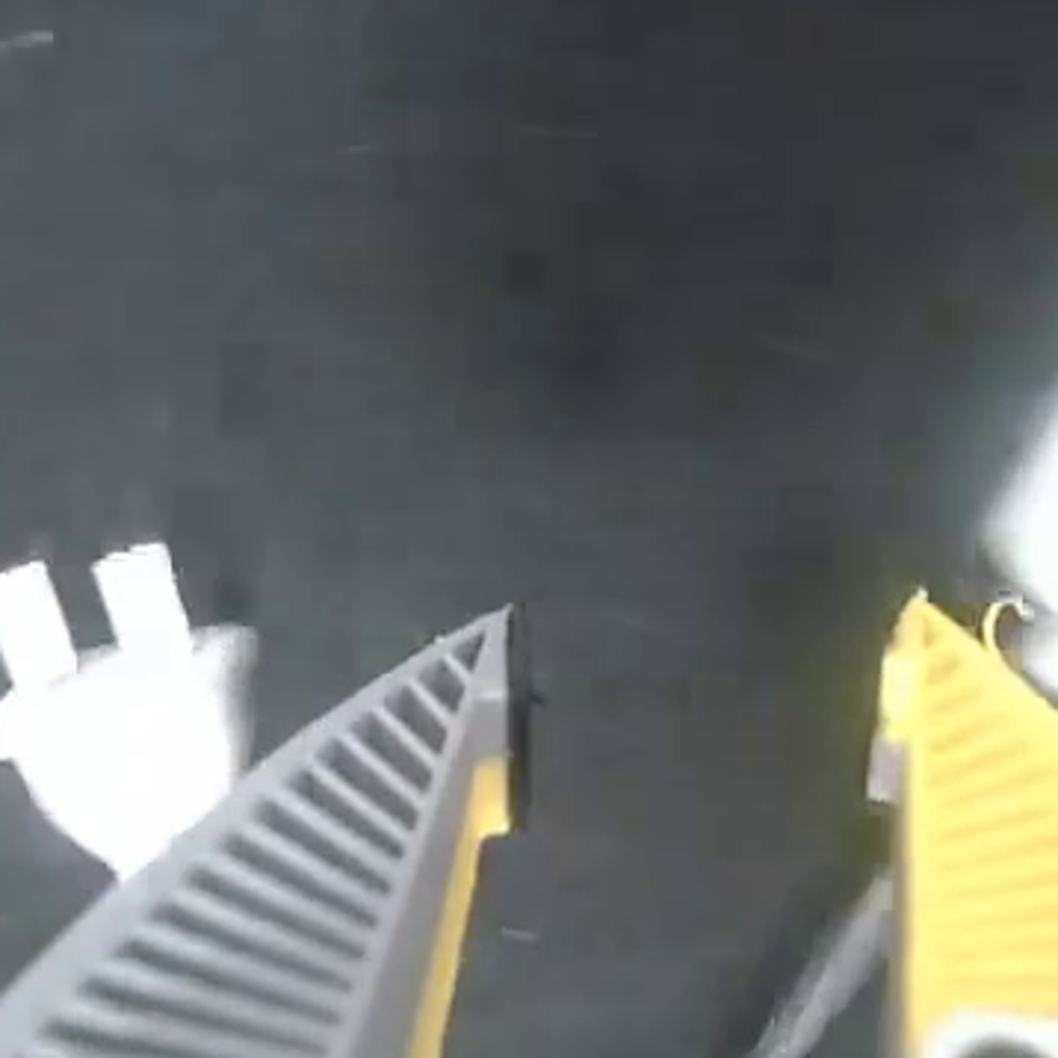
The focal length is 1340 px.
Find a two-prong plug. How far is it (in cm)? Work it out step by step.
Pixel: (116, 710)
Opposite edges: (19, 775), (183, 605)
Size in pixels = sqrt((183 - 19)^2 + (775 - 605)^2) = 236 px
True size ≈ 3.0 cm
Distance from the camera = focal length * true size / size in pixels = 1340 * 3.0 / 236 = 17.0 cm
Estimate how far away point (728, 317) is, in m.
0.150
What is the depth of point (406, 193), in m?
0.148
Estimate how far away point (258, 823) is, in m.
0.098
